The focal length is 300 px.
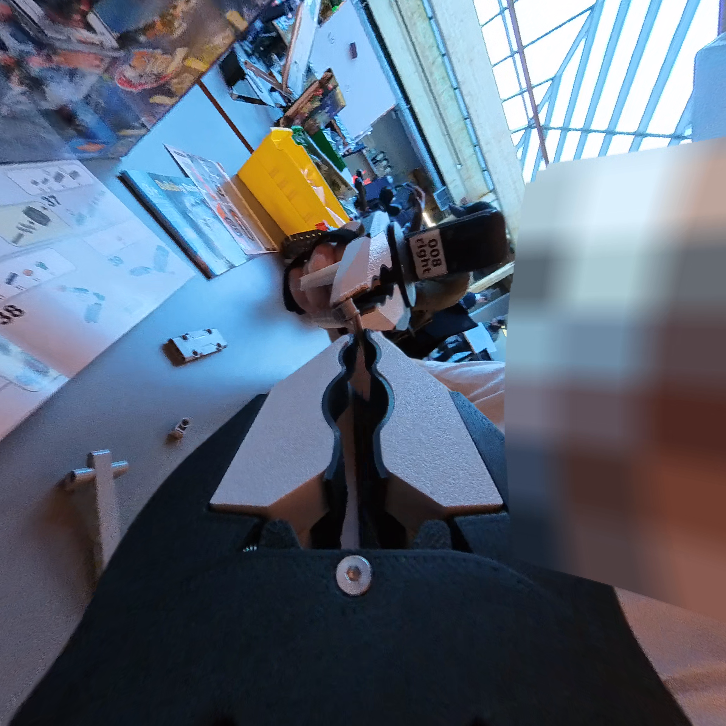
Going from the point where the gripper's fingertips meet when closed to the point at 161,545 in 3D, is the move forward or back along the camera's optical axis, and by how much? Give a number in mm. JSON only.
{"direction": "back", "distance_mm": 95}

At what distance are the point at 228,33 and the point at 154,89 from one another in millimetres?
77

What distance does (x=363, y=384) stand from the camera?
0.522 m

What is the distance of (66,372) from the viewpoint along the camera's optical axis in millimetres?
182

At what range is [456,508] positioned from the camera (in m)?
0.064

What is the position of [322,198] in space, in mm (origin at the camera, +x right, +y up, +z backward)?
(-96, 389, -720)

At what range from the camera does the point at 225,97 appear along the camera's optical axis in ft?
2.465

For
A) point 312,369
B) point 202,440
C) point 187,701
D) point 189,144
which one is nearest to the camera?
point 187,701

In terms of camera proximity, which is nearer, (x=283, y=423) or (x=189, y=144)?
(x=283, y=423)

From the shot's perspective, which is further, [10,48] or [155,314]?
[155,314]

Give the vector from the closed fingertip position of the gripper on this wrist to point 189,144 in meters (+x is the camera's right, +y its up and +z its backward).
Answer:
(-0.260, 0.313, -0.304)

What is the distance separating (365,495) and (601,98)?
7.140 metres

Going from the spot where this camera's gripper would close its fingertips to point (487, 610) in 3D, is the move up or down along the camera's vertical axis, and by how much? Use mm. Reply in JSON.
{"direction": "down", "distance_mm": 52}

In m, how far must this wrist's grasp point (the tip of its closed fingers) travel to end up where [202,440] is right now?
0.172

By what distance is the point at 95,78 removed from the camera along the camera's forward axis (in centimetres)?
19.3

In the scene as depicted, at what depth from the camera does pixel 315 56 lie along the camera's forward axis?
9.755 feet

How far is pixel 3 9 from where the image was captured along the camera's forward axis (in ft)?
0.419

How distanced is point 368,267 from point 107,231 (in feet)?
0.785

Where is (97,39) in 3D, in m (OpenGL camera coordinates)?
(-0.148, 0.181, -0.170)

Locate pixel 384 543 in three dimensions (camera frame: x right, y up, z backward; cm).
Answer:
(2.5, -21.1, -35.6)

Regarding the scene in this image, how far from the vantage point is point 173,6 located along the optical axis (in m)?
0.186

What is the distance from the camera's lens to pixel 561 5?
15.165 feet

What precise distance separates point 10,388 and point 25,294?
0.232 feet

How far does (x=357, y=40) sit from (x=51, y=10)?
4.060 m

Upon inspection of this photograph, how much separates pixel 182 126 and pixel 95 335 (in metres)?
0.451

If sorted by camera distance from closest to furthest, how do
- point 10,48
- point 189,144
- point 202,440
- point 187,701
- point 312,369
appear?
1. point 187,701
2. point 312,369
3. point 10,48
4. point 202,440
5. point 189,144
